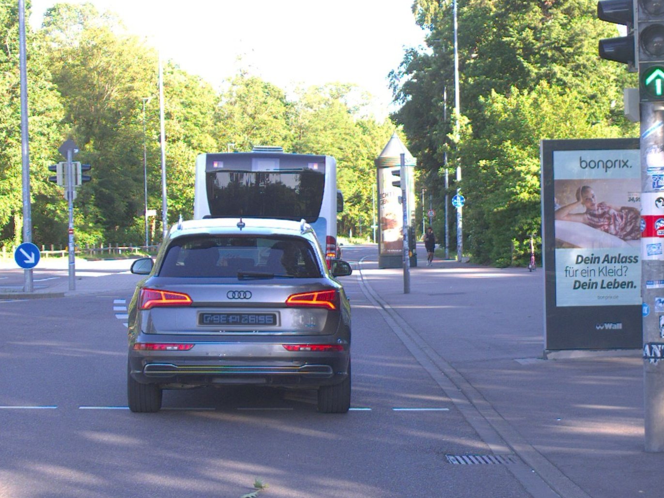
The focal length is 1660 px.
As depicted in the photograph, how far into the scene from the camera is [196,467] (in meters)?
10.9

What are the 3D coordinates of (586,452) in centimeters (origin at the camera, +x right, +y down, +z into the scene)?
(181, 143, 1178)

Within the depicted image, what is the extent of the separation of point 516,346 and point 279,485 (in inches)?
448

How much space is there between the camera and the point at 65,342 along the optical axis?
22338 millimetres

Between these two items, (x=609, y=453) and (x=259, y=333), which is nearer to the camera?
(x=609, y=453)

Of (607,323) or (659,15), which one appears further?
(607,323)

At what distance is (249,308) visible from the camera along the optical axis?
12916mm

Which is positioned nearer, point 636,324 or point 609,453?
point 609,453

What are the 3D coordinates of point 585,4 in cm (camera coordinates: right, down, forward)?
(1158, -1110, 7596)

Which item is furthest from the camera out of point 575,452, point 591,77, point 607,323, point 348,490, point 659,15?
point 591,77

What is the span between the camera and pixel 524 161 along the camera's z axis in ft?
209

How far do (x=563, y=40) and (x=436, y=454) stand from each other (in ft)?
213

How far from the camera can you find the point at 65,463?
11105mm

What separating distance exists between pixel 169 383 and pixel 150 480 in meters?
2.53

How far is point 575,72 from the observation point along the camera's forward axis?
7440 centimetres

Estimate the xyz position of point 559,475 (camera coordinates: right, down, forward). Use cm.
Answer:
(147, 146, 1080)

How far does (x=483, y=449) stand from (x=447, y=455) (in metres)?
0.49

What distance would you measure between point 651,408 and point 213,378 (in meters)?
3.82

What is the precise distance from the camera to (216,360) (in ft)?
41.9

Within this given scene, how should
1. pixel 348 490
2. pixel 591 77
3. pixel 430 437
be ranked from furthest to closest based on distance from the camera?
pixel 591 77, pixel 430 437, pixel 348 490

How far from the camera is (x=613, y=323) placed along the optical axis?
1837 centimetres

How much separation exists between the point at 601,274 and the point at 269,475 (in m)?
8.38

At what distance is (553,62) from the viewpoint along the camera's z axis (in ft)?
249
